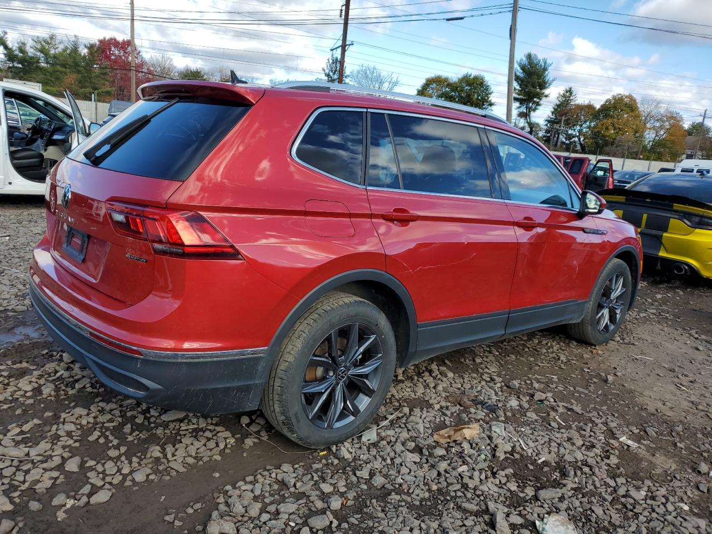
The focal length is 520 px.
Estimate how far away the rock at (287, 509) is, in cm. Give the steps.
Edge pixels: (277, 507), (297, 508)
True size ≈ 9.0 cm
Apparent size = √((297 - 277)² + (508 - 507)²) = 20 px
Depth = focal length × true size / apparent size = 520 × 9.0 / 20 = 234.0 cm
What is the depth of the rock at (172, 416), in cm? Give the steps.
Edge pixels: (160, 417), (188, 414)
True size ≈ 15.8 cm
Apparent size = √((188 - 160)² + (417 - 414)²) = 28 px
Depth = focal length × true size / apparent size = 520 × 15.8 / 28 = 293.4 cm
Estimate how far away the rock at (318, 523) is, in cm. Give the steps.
Edge pixels: (308, 526), (329, 519)
True size ≈ 9.6 cm
Apparent size = √((329 - 308)² + (526 - 519)²) = 22 px
Depth = focal length × true size / apparent size = 520 × 9.6 / 22 = 226.9 cm
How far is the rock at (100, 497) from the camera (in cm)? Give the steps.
Edge pixels: (89, 502), (111, 491)
True size ≈ 10.9 cm
Apparent size = √((111 - 89)² + (502 - 491)²) = 25 px
Depth = focal length × true size / apparent size = 520 × 10.9 / 25 = 226.7 cm
